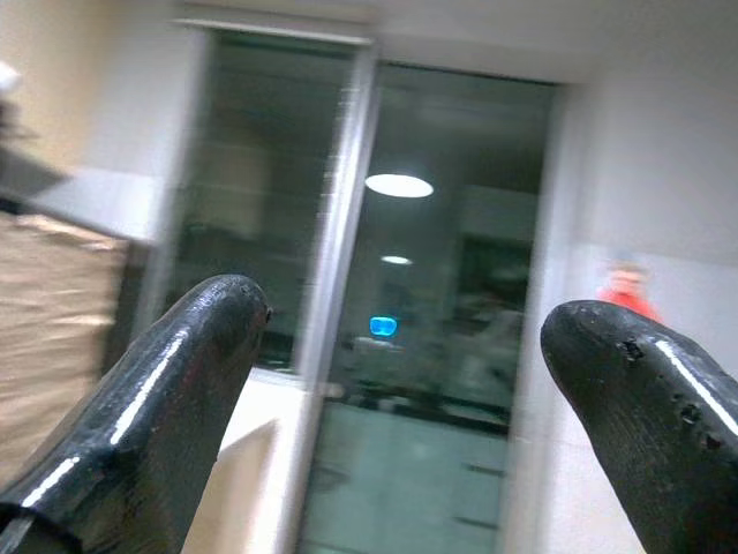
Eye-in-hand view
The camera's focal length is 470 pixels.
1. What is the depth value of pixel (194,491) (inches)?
2.8 inches.
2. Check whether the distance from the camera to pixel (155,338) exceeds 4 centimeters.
Yes.
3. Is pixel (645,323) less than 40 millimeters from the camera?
No.
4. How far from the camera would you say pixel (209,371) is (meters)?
0.074 meters.
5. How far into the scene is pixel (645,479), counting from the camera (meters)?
0.071 meters.
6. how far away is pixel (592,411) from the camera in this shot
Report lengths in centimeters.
8.5 centimeters.
